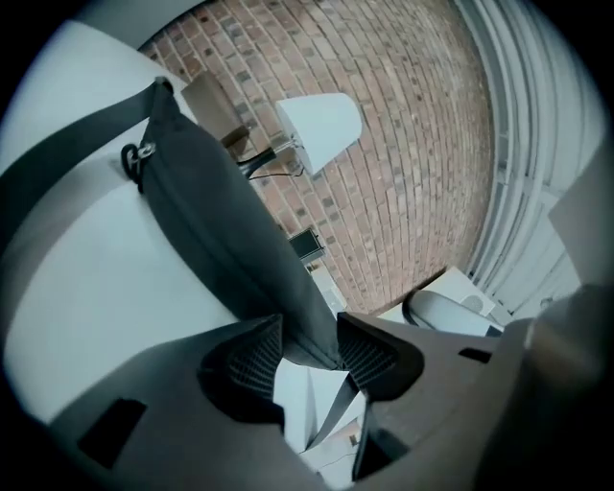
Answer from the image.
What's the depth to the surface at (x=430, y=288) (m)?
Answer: around 1.069 meters
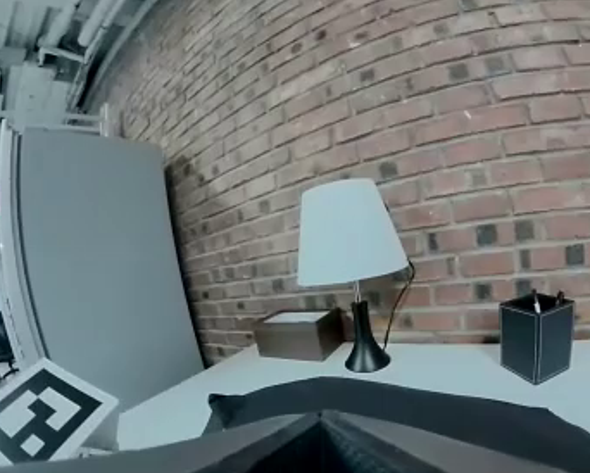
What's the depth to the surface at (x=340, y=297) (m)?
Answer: around 0.654 meters
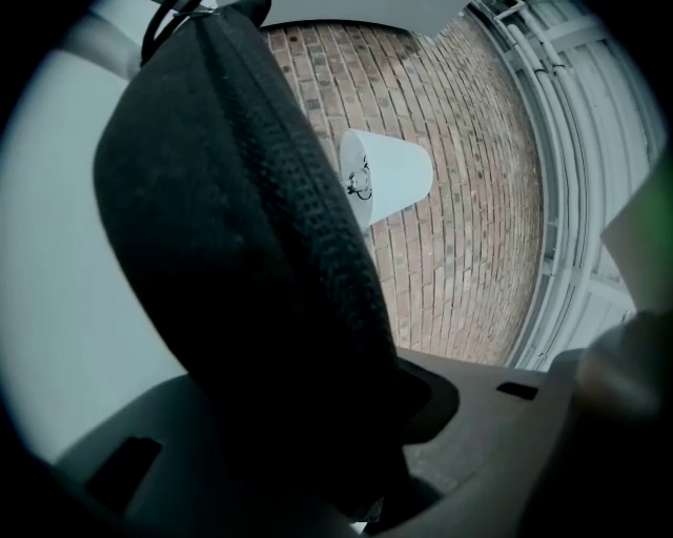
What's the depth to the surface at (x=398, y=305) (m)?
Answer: around 0.595 meters
